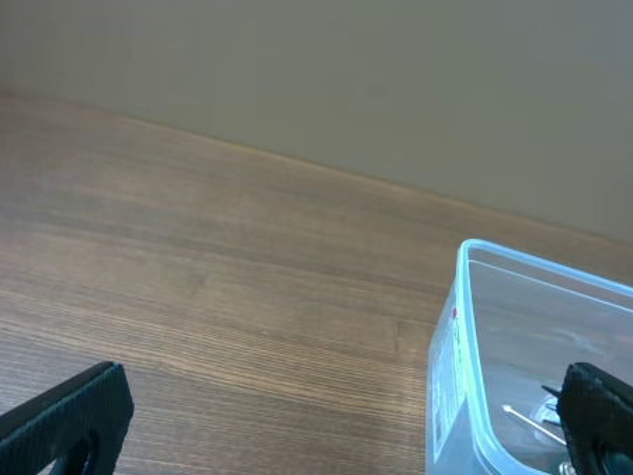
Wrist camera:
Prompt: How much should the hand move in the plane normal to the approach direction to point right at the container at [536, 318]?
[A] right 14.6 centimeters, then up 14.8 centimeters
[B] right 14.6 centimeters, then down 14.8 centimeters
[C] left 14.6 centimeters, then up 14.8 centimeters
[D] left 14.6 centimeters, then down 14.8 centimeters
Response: [B] right 14.6 centimeters, then down 14.8 centimeters

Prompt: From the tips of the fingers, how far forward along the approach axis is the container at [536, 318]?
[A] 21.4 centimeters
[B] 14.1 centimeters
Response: [A] 21.4 centimeters

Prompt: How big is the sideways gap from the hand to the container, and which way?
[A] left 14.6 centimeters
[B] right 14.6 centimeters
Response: [B] right 14.6 centimeters

